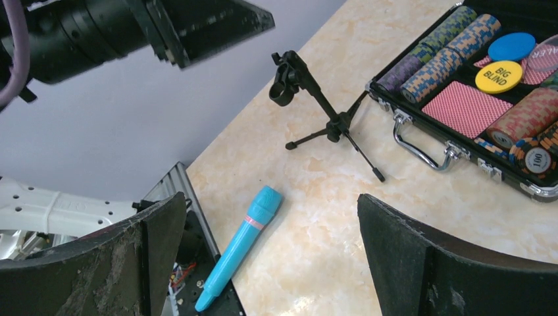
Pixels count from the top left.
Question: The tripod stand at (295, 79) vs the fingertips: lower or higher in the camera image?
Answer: higher

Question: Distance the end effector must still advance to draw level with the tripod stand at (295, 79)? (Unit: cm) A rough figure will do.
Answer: 23

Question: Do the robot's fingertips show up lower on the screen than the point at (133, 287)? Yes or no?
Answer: no

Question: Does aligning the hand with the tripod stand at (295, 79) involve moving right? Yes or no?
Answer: yes

